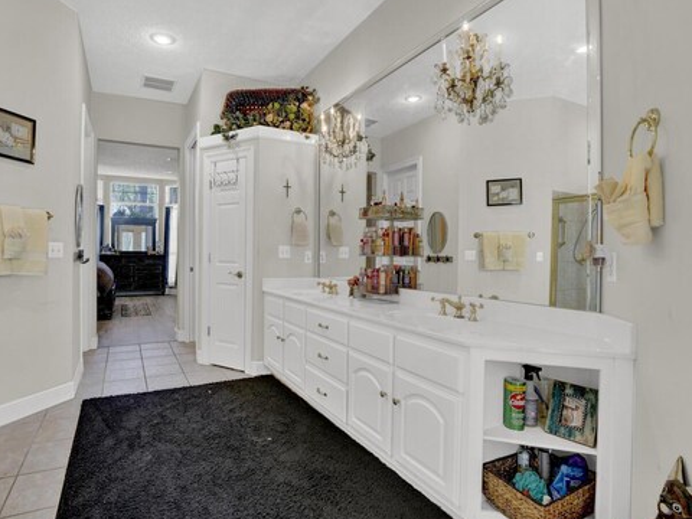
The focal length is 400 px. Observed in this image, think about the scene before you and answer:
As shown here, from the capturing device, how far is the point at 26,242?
246cm

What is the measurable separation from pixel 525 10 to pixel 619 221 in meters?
1.16

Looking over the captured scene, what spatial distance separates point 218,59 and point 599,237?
11.6ft

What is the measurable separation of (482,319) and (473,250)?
0.36 metres

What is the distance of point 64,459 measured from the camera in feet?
6.86

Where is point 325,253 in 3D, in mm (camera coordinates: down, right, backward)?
(-66, -210, -3718)

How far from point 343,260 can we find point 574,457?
83.1 inches

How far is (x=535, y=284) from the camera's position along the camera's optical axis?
194 centimetres

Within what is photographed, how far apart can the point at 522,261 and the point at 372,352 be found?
0.86 meters

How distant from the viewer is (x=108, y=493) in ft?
5.88

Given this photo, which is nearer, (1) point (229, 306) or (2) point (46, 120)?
(2) point (46, 120)

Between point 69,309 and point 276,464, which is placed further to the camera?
point 69,309

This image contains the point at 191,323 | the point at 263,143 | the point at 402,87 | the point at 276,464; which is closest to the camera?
the point at 276,464

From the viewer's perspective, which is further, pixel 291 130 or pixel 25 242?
pixel 291 130

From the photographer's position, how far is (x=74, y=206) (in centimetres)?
301

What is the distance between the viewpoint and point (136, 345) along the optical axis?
14.7 feet

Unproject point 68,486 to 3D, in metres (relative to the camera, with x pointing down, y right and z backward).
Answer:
(1.09, -1.34, -1.84)

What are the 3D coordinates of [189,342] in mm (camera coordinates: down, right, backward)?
(997, -1906, -4716)

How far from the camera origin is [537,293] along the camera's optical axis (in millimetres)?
1934

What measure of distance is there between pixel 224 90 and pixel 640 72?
3.59 meters

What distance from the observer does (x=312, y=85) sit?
393cm

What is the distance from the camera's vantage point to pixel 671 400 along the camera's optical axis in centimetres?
139

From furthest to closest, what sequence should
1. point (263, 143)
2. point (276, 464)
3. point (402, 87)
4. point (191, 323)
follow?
1. point (191, 323)
2. point (263, 143)
3. point (402, 87)
4. point (276, 464)
